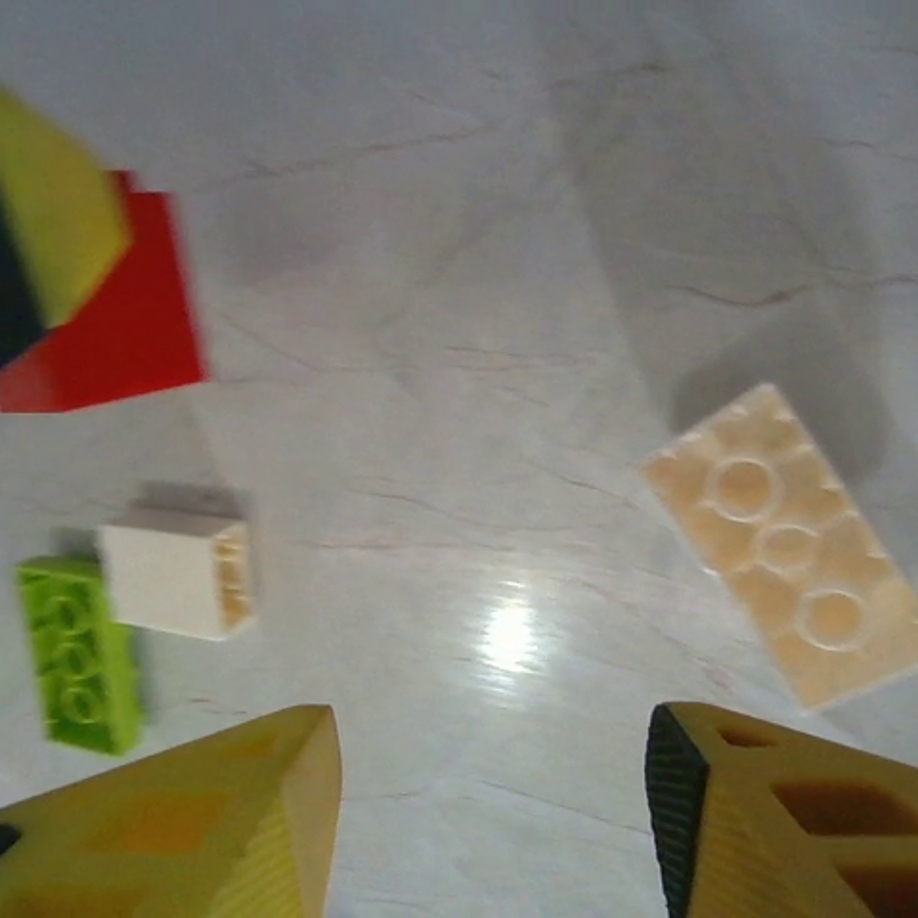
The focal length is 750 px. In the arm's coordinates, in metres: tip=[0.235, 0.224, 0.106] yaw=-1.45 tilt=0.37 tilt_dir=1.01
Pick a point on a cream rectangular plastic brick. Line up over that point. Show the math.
Cream rectangular plastic brick: at (748, 486)
Going straight down, the gripper lands at: (607, 519)
Offset right in the picture ≈ 0.031 m
Offset up in the picture ≈ 0.016 m
Picture right, in the arm's axes = (cos(yaw), sin(yaw)) = (cos(-1.45), sin(-1.45)) = (0.121, -0.993)
Picture up, in the arm's axes = (-sin(yaw), cos(yaw)) = (0.993, 0.121)
Move = offset right × picture right + offset up × picture up = 0.031 × (0.121, -0.993) + 0.016 × (0.993, 0.121) = (0.020, -0.029) m
Goal = tip + move = (0.235, 0.224) + (0.020, -0.029) = (0.255, 0.195) m
Distance to move = √(0.020² + (-0.029)²) = 0.035 m
Lined up already (within 0.02 m)? 0.035 ≥ 0.02, so no
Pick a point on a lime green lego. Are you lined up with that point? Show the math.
Lime green lego: at (81, 649)
Going straight down, the gripper lands at: (607, 519)
Offset right in the picture ≈ -0.161 m
Offset up in the picture ≈ -0.053 m
Picture right, in the arm's axes = (cos(yaw), sin(yaw)) = (cos(-1.45), sin(-1.45)) = (0.121, -0.993)
Picture up, in the arm's axes = (-sin(yaw), cos(yaw)) = (0.993, 0.121)
Move = offset right × picture right + offset up × picture up = -0.161 × (0.121, -0.993) + (-0.053) × (0.993, 0.121) = (-0.072, 0.153) m
Goal = tip + move = (0.235, 0.224) + (-0.072, 0.153) = (0.163, 0.377) m
Distance to move = √((-0.072)² + 0.153²) = 0.169 m
Lined up (within 0.02 m)? 0.169 ≥ 0.02, so no
